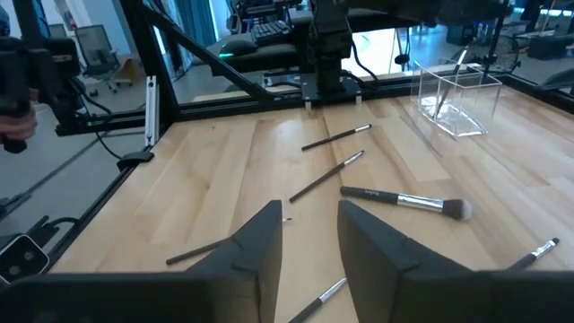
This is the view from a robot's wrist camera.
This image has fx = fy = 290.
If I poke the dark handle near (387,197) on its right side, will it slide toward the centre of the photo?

Yes.

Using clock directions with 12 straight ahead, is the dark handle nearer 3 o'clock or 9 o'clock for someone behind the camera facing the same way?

3 o'clock.

